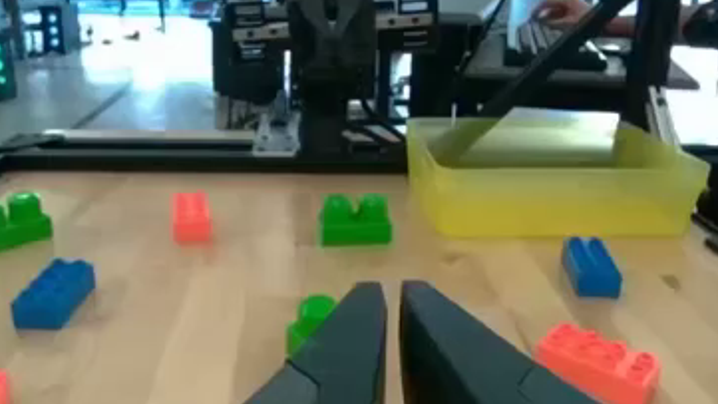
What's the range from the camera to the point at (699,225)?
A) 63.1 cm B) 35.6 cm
A)
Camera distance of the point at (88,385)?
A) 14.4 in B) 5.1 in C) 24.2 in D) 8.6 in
A)
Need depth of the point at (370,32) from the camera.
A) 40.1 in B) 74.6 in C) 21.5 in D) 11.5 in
C)
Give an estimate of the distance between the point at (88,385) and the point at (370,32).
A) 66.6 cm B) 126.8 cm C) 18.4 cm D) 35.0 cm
D)
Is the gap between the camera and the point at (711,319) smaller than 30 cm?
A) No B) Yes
A)
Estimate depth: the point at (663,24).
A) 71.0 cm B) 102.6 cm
A)
